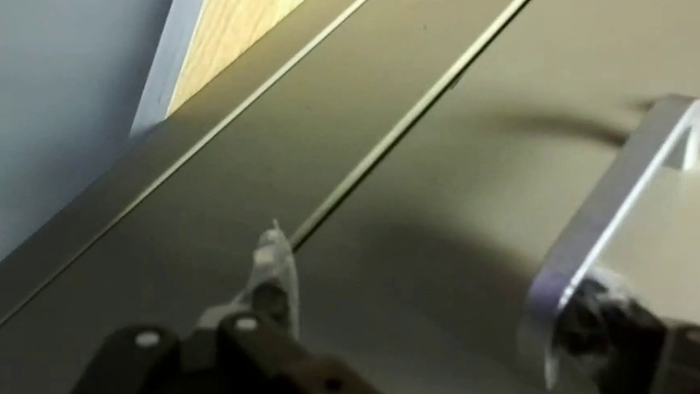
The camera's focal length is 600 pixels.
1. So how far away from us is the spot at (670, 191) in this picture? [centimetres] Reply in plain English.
The picture puts the spot at (670, 191) at a depth of 19.2 cm.
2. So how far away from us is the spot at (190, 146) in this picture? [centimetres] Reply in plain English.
The picture puts the spot at (190, 146) at a depth of 28.0 cm.
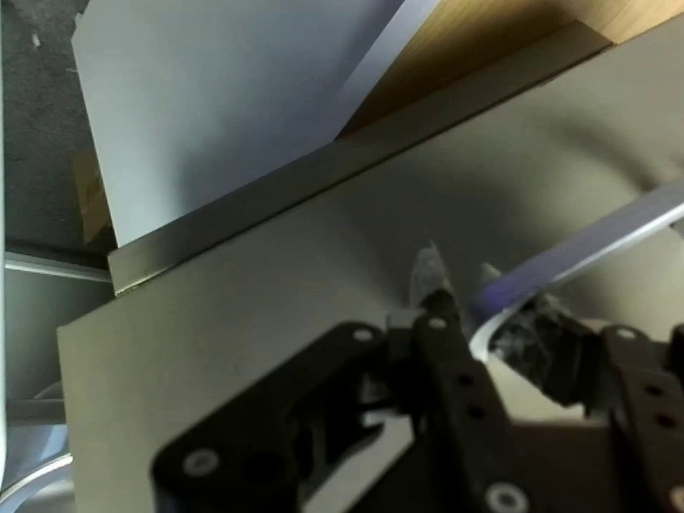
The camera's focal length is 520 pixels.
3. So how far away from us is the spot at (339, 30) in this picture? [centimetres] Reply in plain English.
The picture puts the spot at (339, 30) at a depth of 37.9 cm.
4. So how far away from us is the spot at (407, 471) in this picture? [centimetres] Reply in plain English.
The picture puts the spot at (407, 471) at a depth of 8.5 cm.
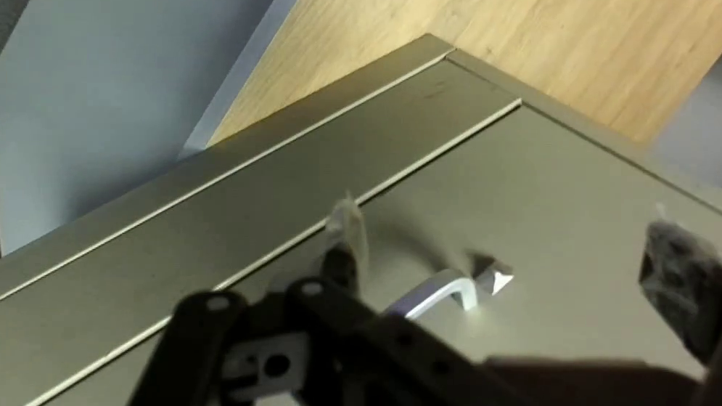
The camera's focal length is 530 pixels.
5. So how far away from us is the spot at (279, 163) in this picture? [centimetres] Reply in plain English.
The picture puts the spot at (279, 163) at a depth of 36.7 cm.
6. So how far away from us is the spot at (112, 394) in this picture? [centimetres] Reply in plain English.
The picture puts the spot at (112, 394) at a depth of 26.9 cm.
